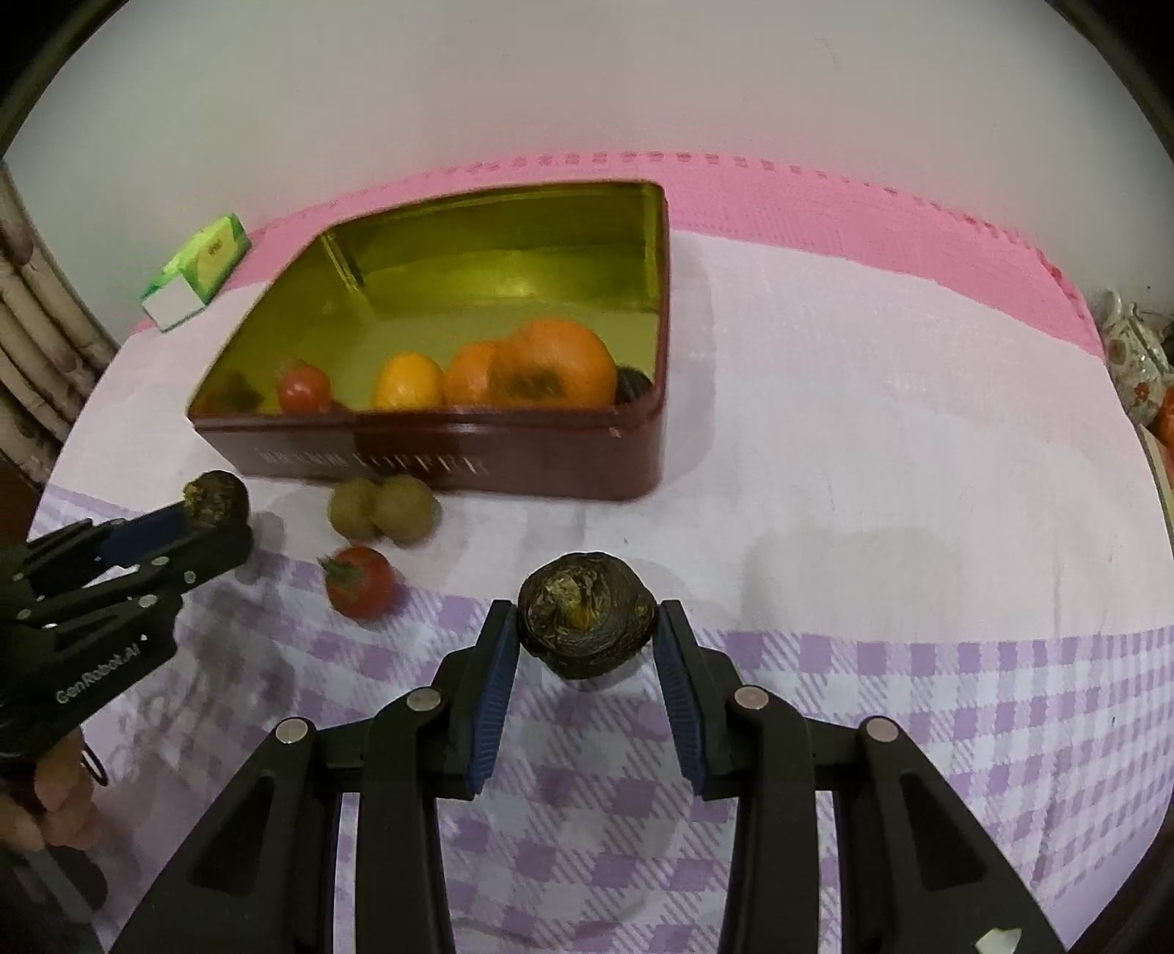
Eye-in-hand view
Input: Width across the orange at 552,362, please. In metres, please. A rough figure will do. Digits only.
Output: 0.04
Input: Which is more close to camera, the small brown fruit at 405,505 or the orange at 552,362?
Output: orange
Input: Give the depth of the red tomato at 360,577 relative to the camera. In metres, please. A rough figure will do. Digits only.
Output: 0.14
Input: Between the small brown fruit at 405,505 and the red tomato at 360,577, how far is it in metres? A rough figure will do. Digits only.
Output: 0.03
